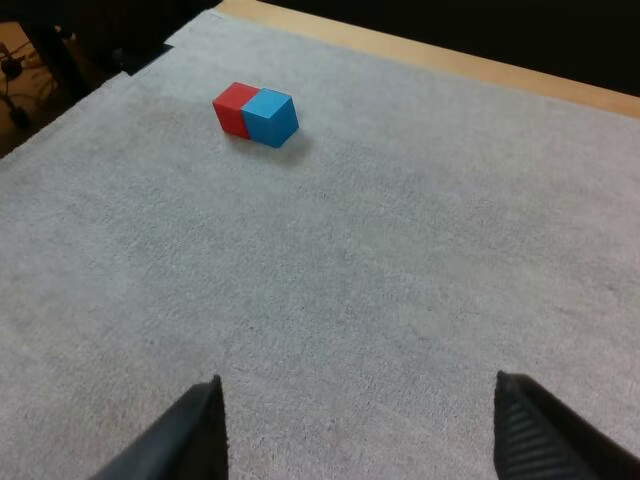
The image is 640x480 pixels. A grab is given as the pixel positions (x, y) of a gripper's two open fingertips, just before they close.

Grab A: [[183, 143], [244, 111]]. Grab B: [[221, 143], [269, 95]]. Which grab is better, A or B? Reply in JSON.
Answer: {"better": "B", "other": "finger_hits_object"}

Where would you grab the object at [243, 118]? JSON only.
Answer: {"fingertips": [[215, 124], [287, 138]]}

